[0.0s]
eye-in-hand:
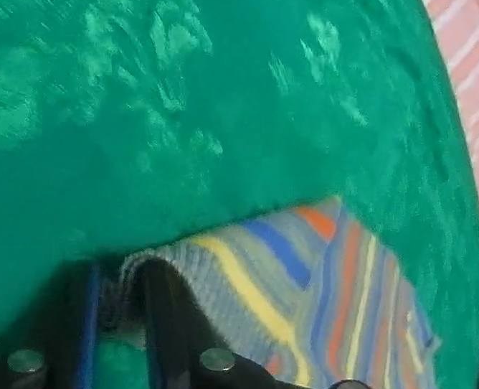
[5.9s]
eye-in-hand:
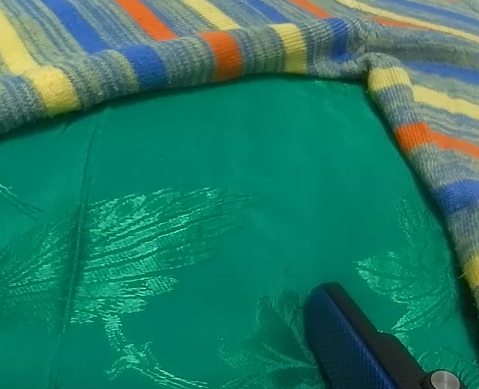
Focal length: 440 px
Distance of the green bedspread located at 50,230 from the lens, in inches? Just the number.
4.0

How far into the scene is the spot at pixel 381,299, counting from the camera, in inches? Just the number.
4.5

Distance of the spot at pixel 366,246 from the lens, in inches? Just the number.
4.8

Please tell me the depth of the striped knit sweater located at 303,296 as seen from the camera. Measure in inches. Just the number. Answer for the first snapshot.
8.0

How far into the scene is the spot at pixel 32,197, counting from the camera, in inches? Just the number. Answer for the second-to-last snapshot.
4.1

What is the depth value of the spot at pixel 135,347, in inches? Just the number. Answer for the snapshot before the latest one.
5.0

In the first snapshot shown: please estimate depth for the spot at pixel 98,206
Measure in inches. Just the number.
4.8

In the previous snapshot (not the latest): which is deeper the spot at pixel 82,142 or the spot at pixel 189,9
spot at pixel 189,9

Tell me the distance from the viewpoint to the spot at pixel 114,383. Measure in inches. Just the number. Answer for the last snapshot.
3.3

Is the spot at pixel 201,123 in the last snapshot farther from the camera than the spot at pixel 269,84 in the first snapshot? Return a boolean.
False

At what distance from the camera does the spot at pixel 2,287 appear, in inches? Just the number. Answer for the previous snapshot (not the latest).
3.7

